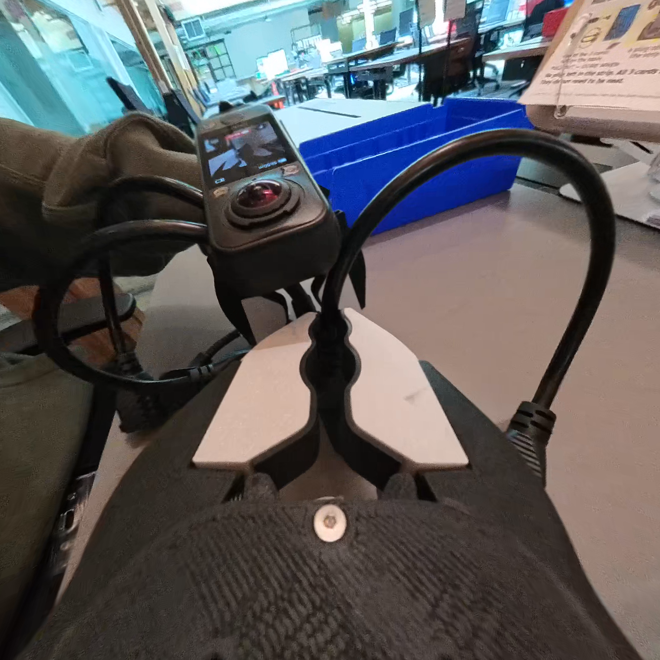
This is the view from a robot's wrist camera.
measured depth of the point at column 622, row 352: 7.9 inches
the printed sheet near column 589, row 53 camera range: 10.9 inches
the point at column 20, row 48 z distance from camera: 139.4 inches
